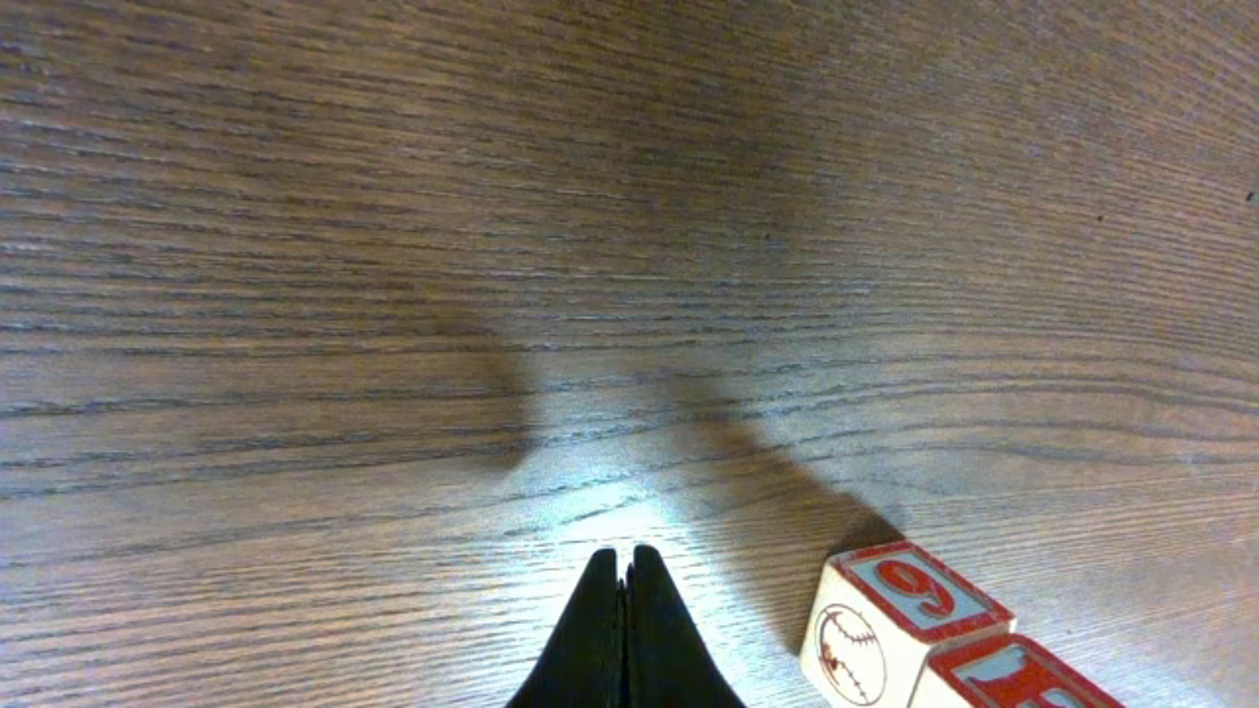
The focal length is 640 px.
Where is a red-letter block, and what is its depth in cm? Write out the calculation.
Location: (901, 610)
Opposite edges: (843, 553), (923, 665)
Apparent span = √((923 − 843)² + (665 − 553)²) = 138 px
Real span ≈ 2.9 cm
Depth = focal length × real span / apparent span = 640 × 2.9 / 138 = 13.4 cm
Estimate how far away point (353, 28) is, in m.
0.08
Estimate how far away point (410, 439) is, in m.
0.10
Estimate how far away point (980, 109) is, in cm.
12.4
